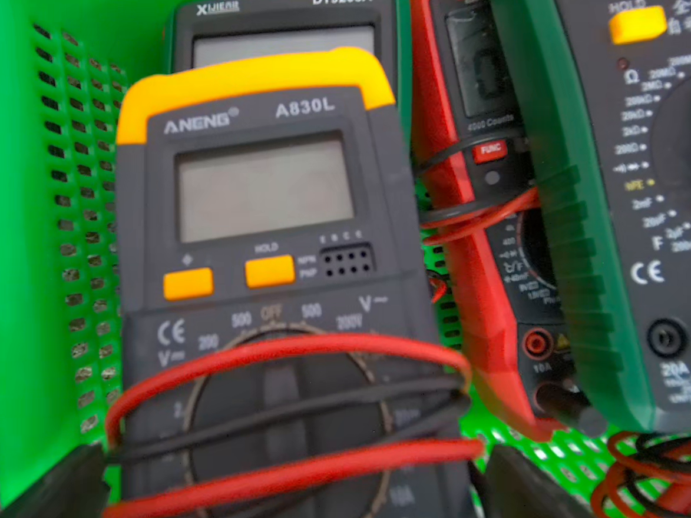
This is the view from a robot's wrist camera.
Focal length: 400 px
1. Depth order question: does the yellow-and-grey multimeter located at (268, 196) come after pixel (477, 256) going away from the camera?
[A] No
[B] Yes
[A] No
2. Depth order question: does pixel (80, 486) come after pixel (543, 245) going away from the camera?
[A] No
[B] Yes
[A] No
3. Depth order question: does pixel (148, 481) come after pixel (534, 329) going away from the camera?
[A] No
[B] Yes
[A] No
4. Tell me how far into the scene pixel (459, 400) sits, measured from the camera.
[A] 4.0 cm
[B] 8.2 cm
[B] 8.2 cm
